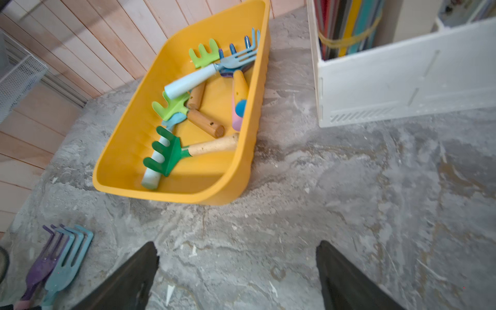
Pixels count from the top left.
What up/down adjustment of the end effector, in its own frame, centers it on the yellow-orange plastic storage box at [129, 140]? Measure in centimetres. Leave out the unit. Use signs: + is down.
+2.8
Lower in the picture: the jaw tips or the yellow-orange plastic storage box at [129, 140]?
the jaw tips
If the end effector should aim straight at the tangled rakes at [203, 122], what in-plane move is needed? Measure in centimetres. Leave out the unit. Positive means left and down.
[+5.9, -0.2]
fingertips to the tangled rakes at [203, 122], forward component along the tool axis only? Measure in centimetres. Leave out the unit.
21.5
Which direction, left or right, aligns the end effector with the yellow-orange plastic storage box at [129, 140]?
left
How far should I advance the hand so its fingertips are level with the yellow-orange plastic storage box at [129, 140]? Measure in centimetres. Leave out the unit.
21.4
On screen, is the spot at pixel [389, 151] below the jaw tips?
no
